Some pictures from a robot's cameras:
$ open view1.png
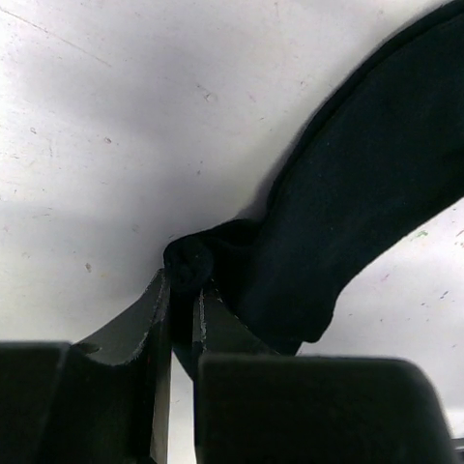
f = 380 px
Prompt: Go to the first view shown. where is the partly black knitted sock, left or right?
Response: Right.

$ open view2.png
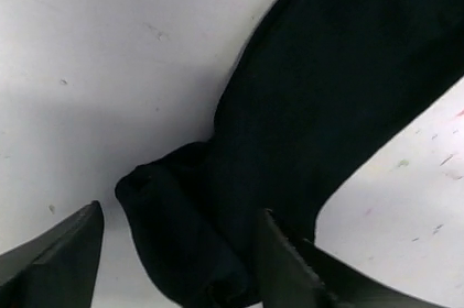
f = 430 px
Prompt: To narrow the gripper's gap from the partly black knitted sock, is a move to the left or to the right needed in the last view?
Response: Right.

